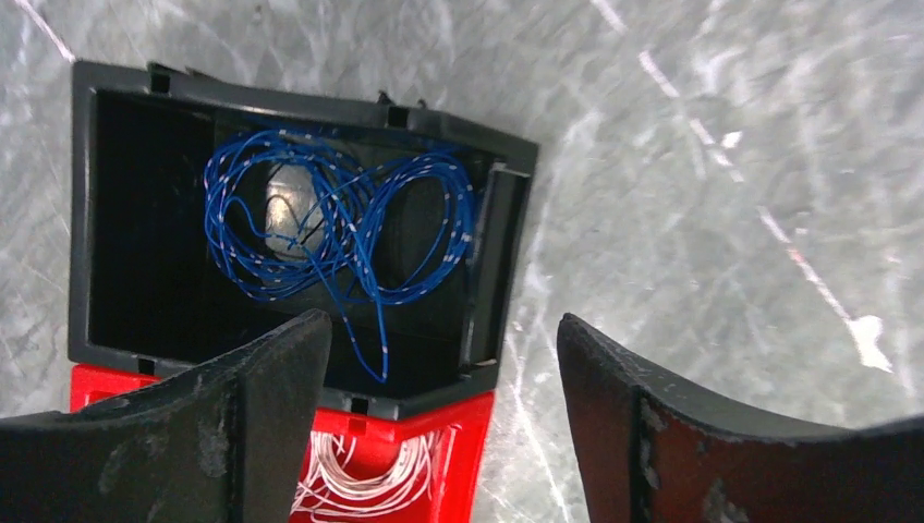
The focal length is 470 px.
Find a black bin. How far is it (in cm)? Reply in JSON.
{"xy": [161, 315], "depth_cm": 22.1}
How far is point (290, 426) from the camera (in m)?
0.12
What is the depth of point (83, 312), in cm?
18.8
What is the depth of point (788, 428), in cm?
6.1
